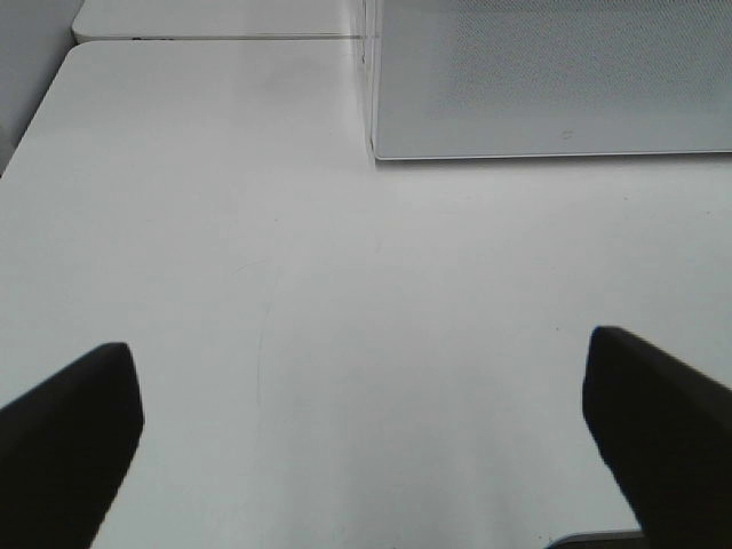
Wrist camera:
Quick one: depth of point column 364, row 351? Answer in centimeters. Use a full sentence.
Point column 364, row 351 is at a depth of 38.5 centimeters.

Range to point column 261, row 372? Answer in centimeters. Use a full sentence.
In camera coordinates, point column 261, row 372 has a depth of 37.3 centimeters.

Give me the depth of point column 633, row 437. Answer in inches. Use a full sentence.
The estimated depth of point column 633, row 437 from the camera is 4.1 inches.

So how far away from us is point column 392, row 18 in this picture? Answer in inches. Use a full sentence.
The distance from the camera to point column 392, row 18 is 15.9 inches.

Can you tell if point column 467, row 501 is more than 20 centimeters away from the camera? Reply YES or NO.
YES

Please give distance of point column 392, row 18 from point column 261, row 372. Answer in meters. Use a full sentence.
distance from point column 392, row 18 to point column 261, row 372 is roughly 0.262 meters

